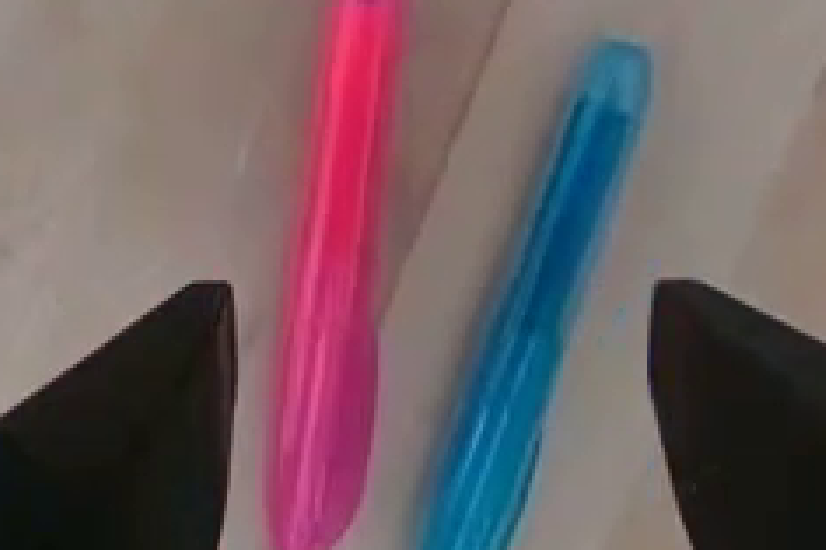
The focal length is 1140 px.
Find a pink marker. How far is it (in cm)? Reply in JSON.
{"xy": [330, 310], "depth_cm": 15.4}
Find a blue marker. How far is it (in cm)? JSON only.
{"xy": [526, 348], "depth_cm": 15.8}
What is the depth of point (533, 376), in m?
0.159
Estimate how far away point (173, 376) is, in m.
0.082
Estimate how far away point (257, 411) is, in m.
0.164
